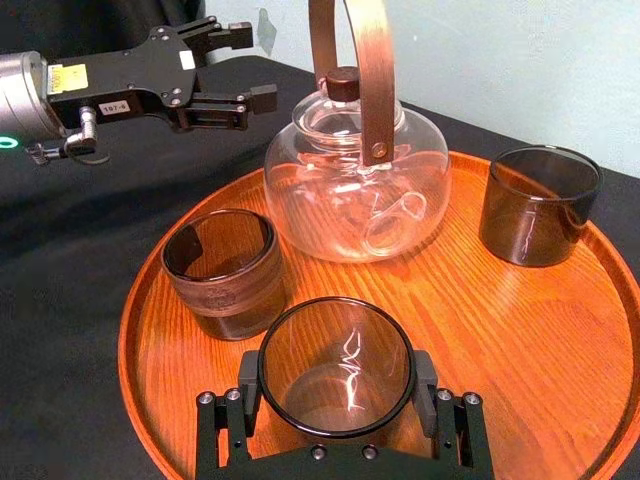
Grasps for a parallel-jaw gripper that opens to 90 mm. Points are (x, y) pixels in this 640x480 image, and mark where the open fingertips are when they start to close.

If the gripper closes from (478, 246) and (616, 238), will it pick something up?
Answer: No

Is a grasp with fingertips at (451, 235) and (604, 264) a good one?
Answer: No

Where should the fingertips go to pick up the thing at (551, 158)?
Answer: [[469, 195], [608, 219]]

